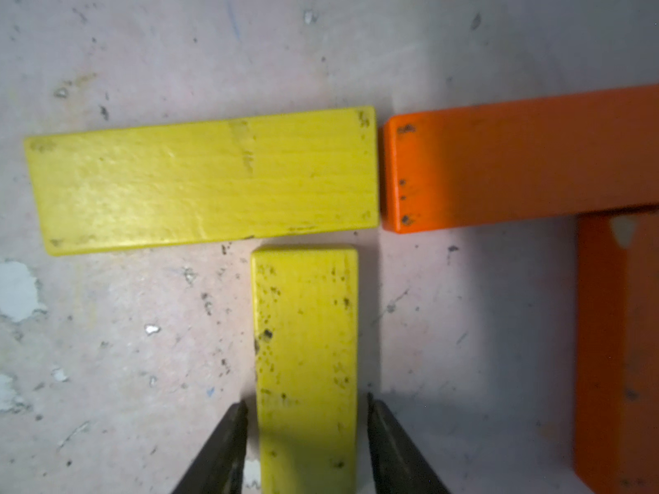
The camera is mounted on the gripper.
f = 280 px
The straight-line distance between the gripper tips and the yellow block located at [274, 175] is 0.074 m.
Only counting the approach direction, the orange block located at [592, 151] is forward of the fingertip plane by 0.014 m.
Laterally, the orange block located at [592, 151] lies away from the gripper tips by 0.076 m to the right.
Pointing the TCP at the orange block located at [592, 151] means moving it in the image up.
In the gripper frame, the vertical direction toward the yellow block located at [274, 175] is up.
